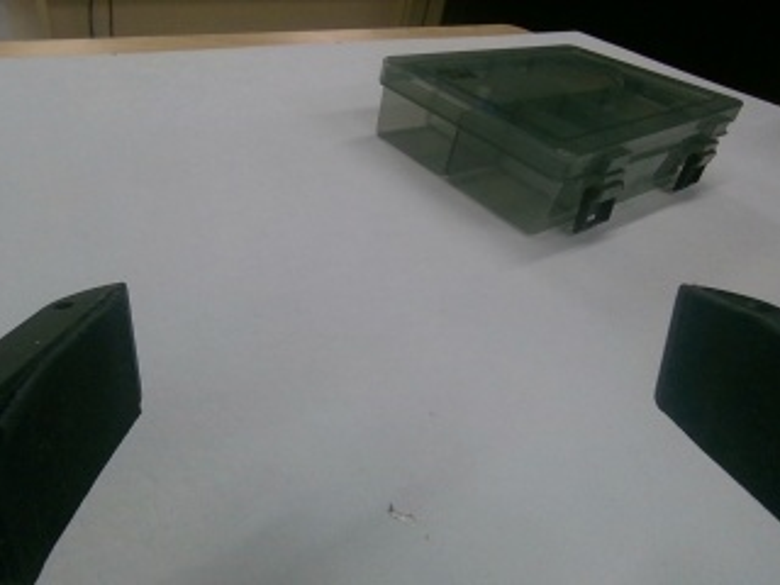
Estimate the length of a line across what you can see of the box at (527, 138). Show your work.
Actual span: about 21.1 cm
Edges: (381, 138), (720, 138)
Apparent span = 720 - 381 = 339 px
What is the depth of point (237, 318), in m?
0.192
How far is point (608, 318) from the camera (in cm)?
22.7
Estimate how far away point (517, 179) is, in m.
0.260
